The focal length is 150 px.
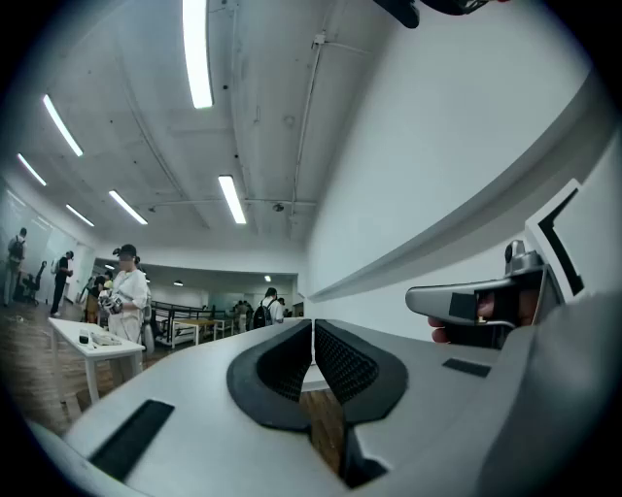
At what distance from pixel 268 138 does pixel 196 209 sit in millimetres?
2583

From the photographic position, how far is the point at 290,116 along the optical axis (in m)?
1.468

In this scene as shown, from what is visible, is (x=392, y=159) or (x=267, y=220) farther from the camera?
(x=267, y=220)

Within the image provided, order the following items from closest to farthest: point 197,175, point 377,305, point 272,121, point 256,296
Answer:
point 377,305 → point 272,121 → point 197,175 → point 256,296

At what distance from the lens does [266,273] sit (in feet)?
11.890

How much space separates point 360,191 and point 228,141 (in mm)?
2030

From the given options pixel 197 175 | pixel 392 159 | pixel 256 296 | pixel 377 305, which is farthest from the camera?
pixel 256 296

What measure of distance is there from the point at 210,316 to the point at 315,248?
17.732 feet

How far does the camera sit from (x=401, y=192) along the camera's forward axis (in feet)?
2.278

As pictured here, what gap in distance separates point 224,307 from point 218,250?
2.813 metres

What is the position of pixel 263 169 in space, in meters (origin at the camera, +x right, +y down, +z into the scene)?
(-0.801, -1.291, 2.192)

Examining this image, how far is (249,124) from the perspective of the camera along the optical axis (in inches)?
56.90

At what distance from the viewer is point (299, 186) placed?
240.4 cm

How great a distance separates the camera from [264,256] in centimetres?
374.8

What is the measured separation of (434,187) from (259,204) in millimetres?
2825

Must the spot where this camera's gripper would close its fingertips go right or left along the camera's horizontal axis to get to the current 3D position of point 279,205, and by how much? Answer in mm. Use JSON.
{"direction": "left", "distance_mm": 573}

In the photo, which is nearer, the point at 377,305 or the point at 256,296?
the point at 377,305

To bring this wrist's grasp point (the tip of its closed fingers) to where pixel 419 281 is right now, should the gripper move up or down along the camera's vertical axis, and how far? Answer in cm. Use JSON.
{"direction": "down", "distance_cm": 14.4}

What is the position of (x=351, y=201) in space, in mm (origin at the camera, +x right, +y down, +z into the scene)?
(366, -435, 1326)

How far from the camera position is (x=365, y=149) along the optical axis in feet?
3.391

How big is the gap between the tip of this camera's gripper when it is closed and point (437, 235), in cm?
81.3

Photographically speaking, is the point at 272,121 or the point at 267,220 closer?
the point at 272,121

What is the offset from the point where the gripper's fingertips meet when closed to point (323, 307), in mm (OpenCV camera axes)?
(192, 1072, 2523)

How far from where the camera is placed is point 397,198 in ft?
2.376

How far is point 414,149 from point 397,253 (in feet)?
1.952

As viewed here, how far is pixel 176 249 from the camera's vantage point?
3.241m

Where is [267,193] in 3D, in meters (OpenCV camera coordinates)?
(-0.870, -1.052, 2.702)
